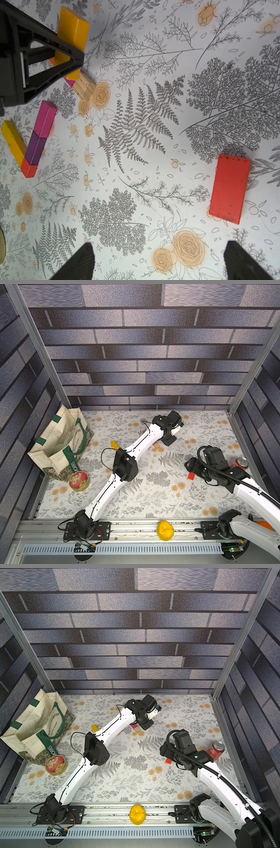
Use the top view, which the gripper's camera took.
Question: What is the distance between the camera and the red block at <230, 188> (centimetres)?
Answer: In camera coordinates, the red block at <230, 188> has a depth of 16.8 centimetres.

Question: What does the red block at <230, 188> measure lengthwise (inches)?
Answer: Tip to tip, the red block at <230, 188> measures about 2.3 inches.

